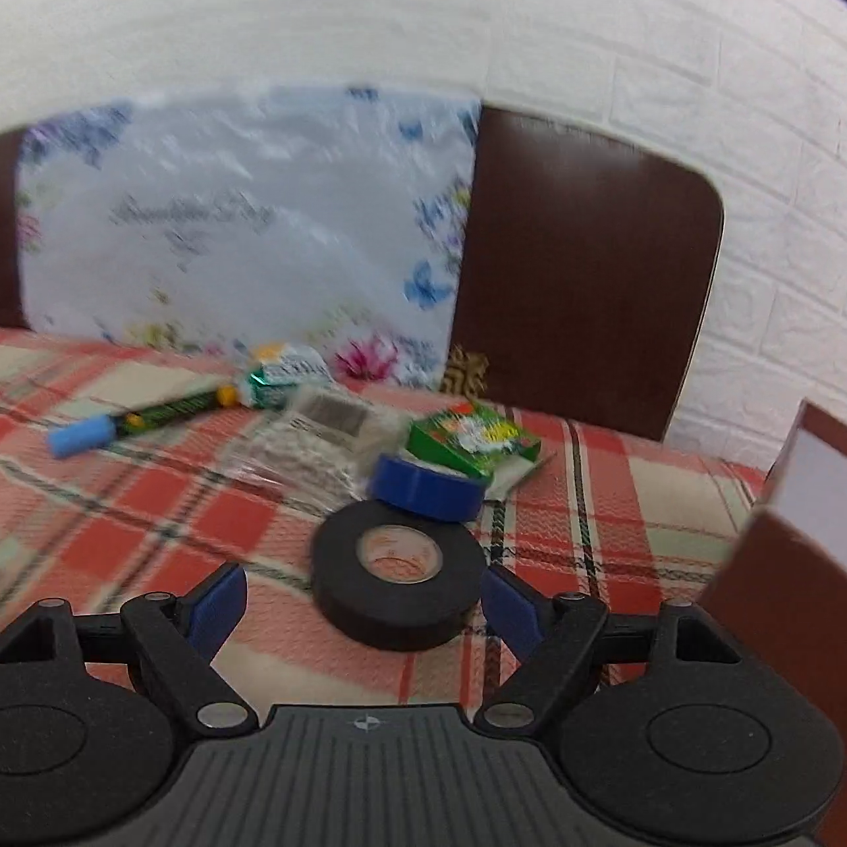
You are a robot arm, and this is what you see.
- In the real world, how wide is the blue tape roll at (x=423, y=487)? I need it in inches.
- 0.8 inches
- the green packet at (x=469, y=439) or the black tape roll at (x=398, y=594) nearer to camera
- The black tape roll
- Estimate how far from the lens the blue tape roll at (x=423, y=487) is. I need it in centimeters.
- 21.3 centimeters
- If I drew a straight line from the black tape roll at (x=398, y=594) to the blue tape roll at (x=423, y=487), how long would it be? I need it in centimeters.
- 5.4 centimeters
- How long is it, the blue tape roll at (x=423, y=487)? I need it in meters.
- 0.052 meters
